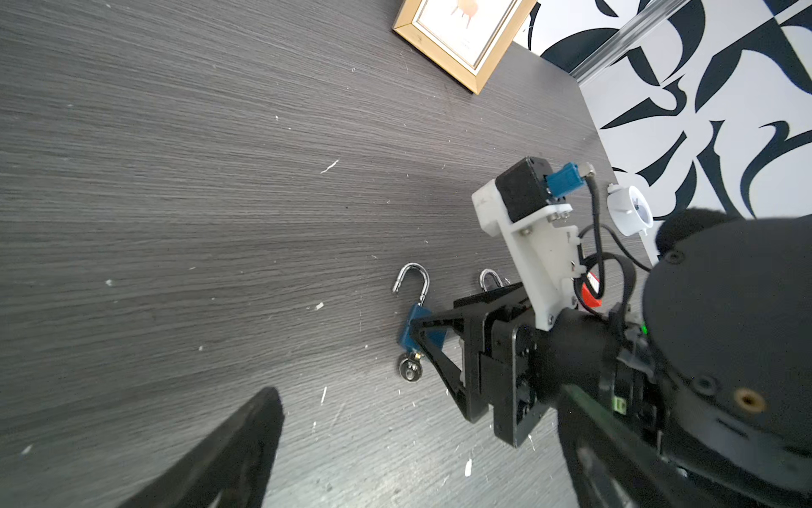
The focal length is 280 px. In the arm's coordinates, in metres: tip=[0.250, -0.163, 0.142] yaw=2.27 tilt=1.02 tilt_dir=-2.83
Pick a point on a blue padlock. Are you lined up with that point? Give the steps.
Blue padlock: at (410, 362)
Spot straight below the gripper: (312, 399)
Error right in the image ≈ 0.075 m
Error up in the image ≈ 0.023 m
Image right, in the arm's axes = (cos(yaw), sin(yaw)) = (cos(2.27), sin(2.27)) = (-0.644, 0.765)
Image up, in the arm's axes = (-sin(yaw), cos(yaw)) = (-0.765, -0.644)
Move = error right × image right + error up × image up = 0.075 × (-0.644, 0.765) + 0.023 × (-0.765, -0.644) = (-0.066, 0.043) m
Target = tip + move = (0.250, -0.163) + (-0.066, 0.043) = (0.184, -0.120) m
Distance to move = √((-0.066)² + 0.043²) = 0.079 m
Lined up (within 0.02 m)? 0.079 ≥ 0.02, so no
